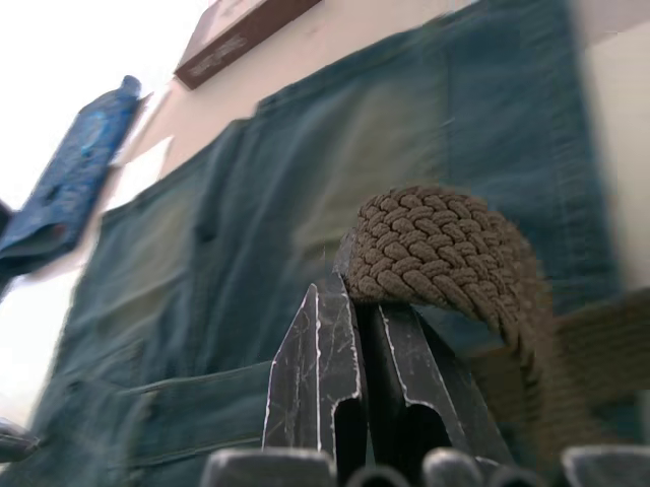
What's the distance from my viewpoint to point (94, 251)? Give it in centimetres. 48.6 cm
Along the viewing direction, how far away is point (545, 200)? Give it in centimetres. 17.8 cm
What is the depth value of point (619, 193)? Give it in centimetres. 16.3 cm
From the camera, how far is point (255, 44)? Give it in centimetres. 52.4 cm
